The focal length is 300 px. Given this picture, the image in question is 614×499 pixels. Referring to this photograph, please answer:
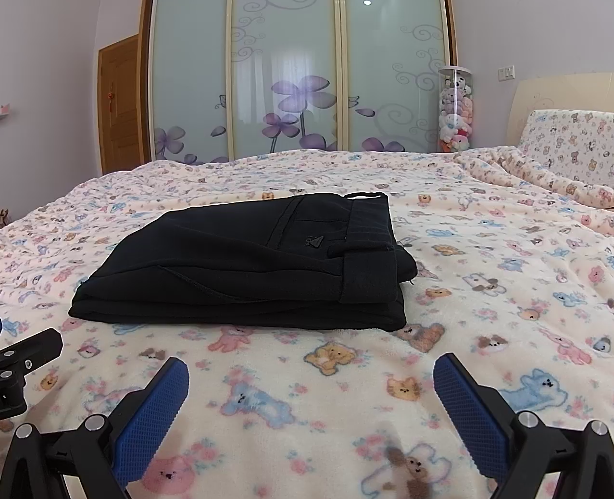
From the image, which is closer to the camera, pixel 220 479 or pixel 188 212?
pixel 220 479

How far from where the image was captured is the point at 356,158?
1106mm

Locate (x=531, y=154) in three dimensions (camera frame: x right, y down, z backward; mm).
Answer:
(851, -386, -860)

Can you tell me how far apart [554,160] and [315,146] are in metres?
1.692

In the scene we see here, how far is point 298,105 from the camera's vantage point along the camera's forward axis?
204.3 centimetres

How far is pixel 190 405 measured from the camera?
141mm

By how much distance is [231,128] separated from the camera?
211.5cm

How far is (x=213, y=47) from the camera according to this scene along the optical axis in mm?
1863

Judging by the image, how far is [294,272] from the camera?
226 millimetres

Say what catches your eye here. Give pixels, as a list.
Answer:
- matching printed pillow (591, 148)

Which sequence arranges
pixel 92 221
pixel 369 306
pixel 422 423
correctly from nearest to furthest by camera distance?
pixel 422 423, pixel 369 306, pixel 92 221

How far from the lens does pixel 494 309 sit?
0.209m

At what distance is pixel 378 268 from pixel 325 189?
428 millimetres

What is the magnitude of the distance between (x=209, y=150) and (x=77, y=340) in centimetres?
224.3

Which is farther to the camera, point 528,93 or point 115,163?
point 115,163

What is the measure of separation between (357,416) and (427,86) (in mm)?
2421

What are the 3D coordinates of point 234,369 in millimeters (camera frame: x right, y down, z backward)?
(-46, 76, -175)

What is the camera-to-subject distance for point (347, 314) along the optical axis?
218mm
